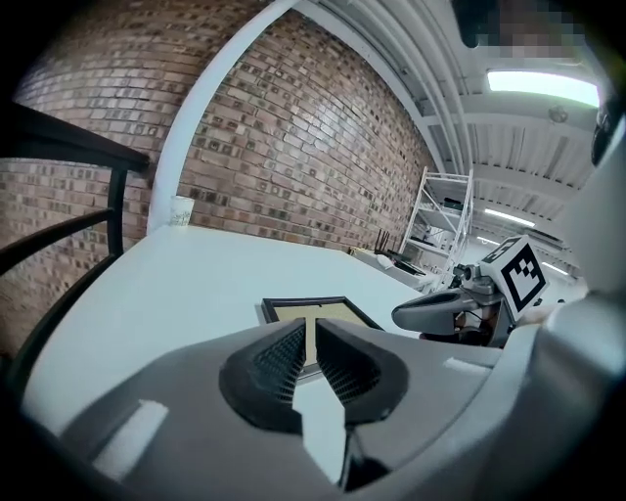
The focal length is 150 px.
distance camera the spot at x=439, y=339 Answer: 0.129 m
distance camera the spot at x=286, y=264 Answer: 0.366 m
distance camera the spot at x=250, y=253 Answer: 0.354 m
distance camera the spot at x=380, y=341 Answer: 0.065 m
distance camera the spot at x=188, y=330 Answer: 0.107 m
